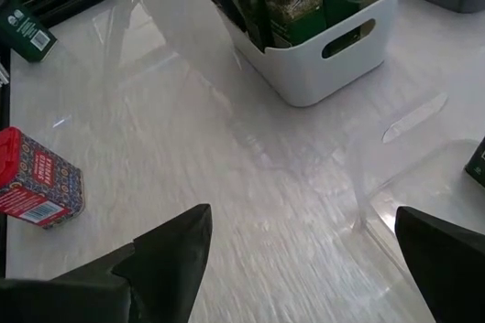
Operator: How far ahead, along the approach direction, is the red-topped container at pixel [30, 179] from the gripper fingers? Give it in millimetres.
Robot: 141 millimetres
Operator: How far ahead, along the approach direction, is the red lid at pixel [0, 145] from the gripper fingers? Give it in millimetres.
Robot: 153 millimetres
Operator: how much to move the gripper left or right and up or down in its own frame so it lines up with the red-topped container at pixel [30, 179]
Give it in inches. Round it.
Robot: 9 inches to the left, then 2 inches down
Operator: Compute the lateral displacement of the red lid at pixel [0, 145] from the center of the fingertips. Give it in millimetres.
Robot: 255 millimetres to the left
